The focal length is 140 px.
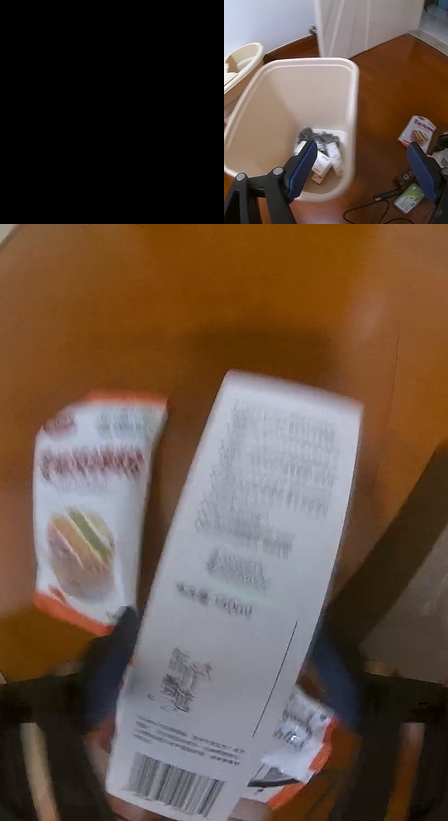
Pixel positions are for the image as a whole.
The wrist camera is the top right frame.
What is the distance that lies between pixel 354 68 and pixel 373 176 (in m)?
0.296

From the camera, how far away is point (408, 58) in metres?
0.676

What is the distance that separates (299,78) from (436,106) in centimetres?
51.7

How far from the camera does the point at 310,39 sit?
0.728m

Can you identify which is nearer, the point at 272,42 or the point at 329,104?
the point at 329,104

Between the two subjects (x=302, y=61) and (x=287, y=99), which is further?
(x=287, y=99)

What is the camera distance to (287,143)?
1.279 feet

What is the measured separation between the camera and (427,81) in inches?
21.86

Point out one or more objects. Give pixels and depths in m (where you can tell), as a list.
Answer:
- cream waste bin (246, 115): 0.225 m
- black cable (381, 215)
- green packet (409, 198): 0.274 m
- lid (225, 79)
- white door (372, 0): 0.495 m

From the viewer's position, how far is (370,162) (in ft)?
1.262

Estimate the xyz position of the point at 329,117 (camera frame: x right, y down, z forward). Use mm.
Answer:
(-19, 15, 389)

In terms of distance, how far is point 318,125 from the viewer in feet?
1.432

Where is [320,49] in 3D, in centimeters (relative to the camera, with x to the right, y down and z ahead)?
(-7.4, -26.6, 56.5)

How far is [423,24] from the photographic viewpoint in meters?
1.089

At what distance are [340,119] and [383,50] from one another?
1.880 ft

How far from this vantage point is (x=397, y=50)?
2.385ft

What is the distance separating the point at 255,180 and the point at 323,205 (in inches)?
12.79

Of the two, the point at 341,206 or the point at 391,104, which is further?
the point at 391,104
